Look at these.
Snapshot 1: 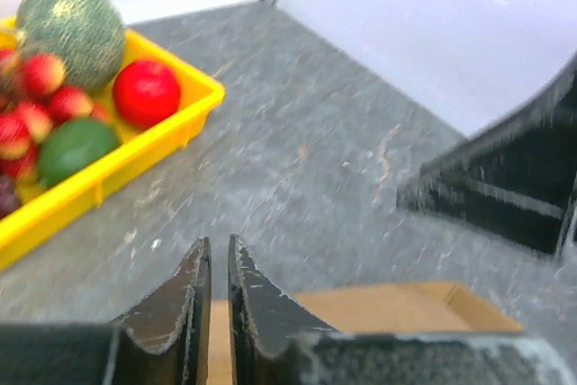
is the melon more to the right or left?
left
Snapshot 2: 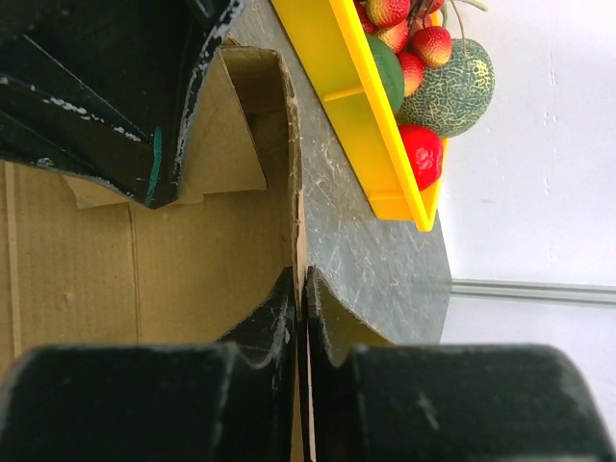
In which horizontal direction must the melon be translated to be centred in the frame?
left
